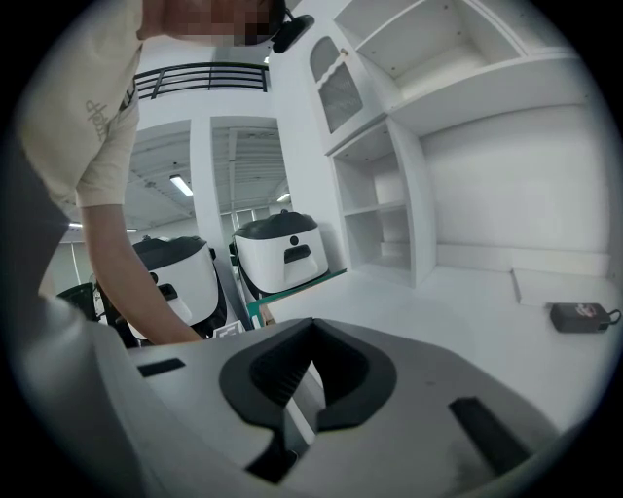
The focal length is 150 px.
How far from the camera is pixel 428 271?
422 millimetres

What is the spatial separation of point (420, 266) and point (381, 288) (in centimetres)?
13.7

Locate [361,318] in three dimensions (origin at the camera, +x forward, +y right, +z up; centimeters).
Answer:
(31.0, 11.6, -17.6)

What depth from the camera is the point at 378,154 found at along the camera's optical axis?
555 millimetres

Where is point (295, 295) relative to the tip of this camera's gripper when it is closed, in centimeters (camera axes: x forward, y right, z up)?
(39.1, -5.2, -13.1)

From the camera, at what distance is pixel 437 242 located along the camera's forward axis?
0.48 metres

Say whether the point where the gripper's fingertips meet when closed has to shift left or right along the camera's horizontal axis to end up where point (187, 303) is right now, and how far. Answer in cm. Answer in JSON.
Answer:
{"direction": "left", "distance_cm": 55.3}

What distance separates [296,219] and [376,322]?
0.68 metres

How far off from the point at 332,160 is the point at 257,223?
51.8cm

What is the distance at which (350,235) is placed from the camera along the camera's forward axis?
1.961ft

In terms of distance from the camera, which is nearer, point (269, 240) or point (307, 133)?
point (269, 240)

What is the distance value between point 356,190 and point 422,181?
278 millimetres

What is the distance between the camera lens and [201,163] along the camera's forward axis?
3.685ft

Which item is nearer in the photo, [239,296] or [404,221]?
[404,221]

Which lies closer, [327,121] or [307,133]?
[327,121]

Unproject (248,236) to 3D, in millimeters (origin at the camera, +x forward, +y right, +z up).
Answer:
(766, -348, 36)

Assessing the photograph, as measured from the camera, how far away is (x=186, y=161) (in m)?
1.99

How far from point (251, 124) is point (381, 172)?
1800 millimetres

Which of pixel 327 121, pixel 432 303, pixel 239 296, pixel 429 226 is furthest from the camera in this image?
pixel 239 296

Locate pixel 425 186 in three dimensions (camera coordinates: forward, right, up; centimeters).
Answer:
(40.6, 38.9, 19.5)

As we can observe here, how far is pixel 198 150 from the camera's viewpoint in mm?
1090

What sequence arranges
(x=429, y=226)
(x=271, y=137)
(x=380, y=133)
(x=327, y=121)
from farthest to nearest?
(x=271, y=137)
(x=327, y=121)
(x=429, y=226)
(x=380, y=133)

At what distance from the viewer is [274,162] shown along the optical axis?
3.12 metres

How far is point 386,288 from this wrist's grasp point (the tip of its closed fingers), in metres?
0.40

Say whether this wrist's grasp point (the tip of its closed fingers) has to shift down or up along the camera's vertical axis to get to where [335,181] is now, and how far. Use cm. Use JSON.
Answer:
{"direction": "up", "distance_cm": 30.6}

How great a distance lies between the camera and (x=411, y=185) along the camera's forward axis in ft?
1.12

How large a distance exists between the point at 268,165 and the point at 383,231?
11.114 feet
